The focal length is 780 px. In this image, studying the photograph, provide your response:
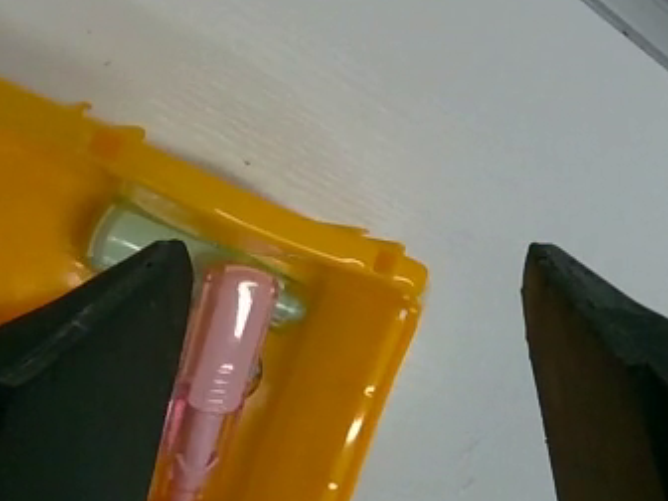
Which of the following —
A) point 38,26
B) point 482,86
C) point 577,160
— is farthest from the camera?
point 577,160

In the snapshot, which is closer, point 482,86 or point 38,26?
point 38,26

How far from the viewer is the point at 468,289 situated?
13.89 inches

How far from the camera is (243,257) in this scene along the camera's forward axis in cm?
28.2

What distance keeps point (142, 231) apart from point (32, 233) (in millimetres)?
34

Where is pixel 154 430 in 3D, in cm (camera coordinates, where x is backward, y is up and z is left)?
(-13.5, -2.9, 3.0)

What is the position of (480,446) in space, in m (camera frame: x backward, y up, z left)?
(-0.368, -0.090, -0.068)

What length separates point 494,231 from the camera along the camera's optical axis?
356 mm

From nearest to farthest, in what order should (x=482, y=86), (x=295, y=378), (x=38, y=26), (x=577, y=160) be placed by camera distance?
(x=38, y=26) → (x=295, y=378) → (x=482, y=86) → (x=577, y=160)

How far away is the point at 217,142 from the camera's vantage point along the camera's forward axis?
0.945 feet

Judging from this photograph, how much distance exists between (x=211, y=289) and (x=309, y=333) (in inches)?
2.04

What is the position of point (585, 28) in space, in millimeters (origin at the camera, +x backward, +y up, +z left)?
(-367, 109, -123)

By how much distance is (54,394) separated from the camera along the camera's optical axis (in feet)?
0.311

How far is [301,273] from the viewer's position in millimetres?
299

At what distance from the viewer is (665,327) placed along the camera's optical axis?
0.322ft

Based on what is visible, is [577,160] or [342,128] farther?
[577,160]

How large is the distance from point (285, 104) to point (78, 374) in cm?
21.0

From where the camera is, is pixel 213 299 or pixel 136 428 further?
pixel 213 299

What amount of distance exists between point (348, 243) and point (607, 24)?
225mm

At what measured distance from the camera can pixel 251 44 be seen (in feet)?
0.949

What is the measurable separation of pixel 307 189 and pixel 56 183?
9.4 centimetres

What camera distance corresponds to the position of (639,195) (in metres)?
0.399

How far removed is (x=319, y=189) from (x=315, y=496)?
113 millimetres
